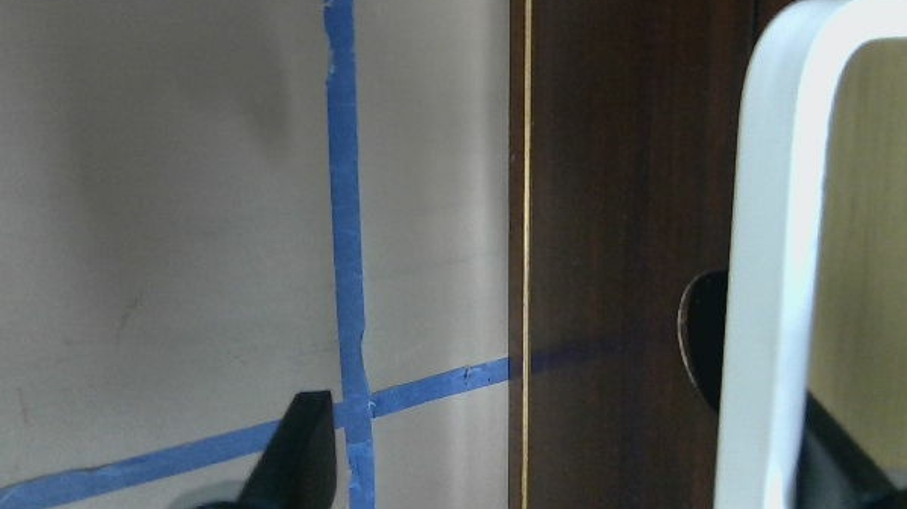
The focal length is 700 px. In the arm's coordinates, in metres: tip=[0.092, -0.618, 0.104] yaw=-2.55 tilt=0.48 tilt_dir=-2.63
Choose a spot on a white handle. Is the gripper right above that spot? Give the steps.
White handle: pixel (807, 46)
Spot straight below the gripper: (387, 272)
Error right in the image ≈ 0.017 m
Error up in the image ≈ 0.080 m
Image right, in the arm's axes = (cos(yaw), sin(yaw)) = (cos(-2.55), sin(-2.55)) = (-0.830, -0.558)
Image up, in the arm's axes = (-sin(yaw), cos(yaw)) = (0.558, -0.830)
Move = error right * image right + error up * image up = 0.017 * (-0.830, -0.558) + 0.080 * (0.558, -0.830) = (0.031, -0.076) m
Target = tip + move = (0.092, -0.618) + (0.031, -0.076) = (0.123, -0.694) m
Length of the move = sqrt(0.031^2 + (-0.076)^2) = 0.082 m
Lined up (within 0.02 m)? 0.082 >= 0.02, so no
